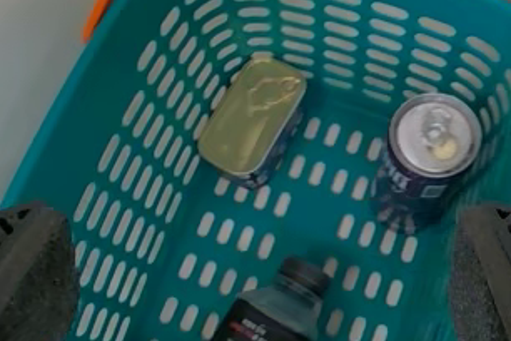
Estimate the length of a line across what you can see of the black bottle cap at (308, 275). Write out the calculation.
True span ≈ 3.6 cm
Edges: (283, 261), (326, 286)
Span in the image = √((326 - 283)² + (286 - 261)²) = 50 px
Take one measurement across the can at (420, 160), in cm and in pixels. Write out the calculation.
True span ≈ 4.9 cm
Edges: (386, 144), (459, 180)
Span in the image = √((459 - 386)² + (180 - 144)²) = 81 px
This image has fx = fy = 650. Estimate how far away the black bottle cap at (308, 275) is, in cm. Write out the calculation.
Depth = focal length · true span / span in the image = 650 · 3.6 / 50 = 46.8 cm
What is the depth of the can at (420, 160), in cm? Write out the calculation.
Depth = focal length · true span / span in the image = 650 · 4.9 / 81 = 39.3 cm
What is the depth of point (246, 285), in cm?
52.0
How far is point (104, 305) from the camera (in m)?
0.456
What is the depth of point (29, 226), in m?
0.108
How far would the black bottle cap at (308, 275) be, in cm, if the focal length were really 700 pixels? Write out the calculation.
Depth = focal length · true span / span in the image = 700 · 3.6 / 50 = 50.4 cm
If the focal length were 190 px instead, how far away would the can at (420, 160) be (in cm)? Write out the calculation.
Depth = focal length · true span / span in the image = 190 · 4.9 / 81 = 11.5 cm
